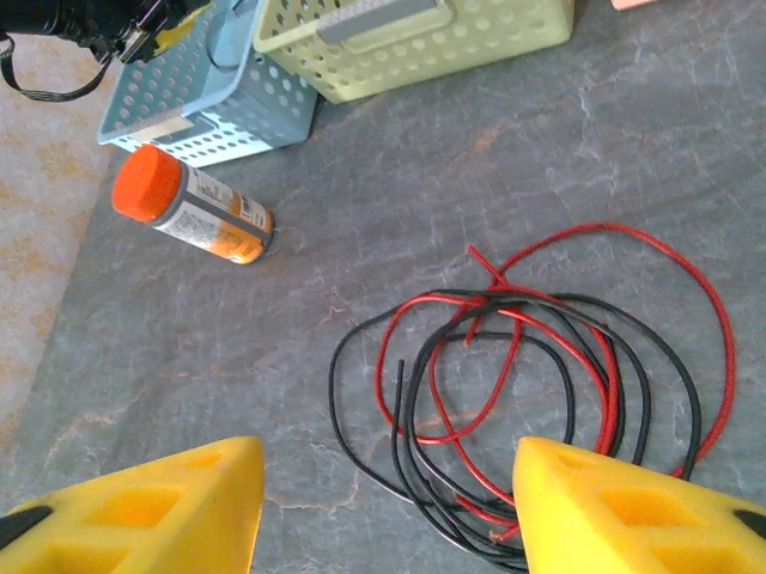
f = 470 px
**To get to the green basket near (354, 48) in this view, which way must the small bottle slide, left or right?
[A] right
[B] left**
[A]

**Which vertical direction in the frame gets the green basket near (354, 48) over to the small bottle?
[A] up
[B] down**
[B]

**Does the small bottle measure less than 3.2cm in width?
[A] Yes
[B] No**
[B]

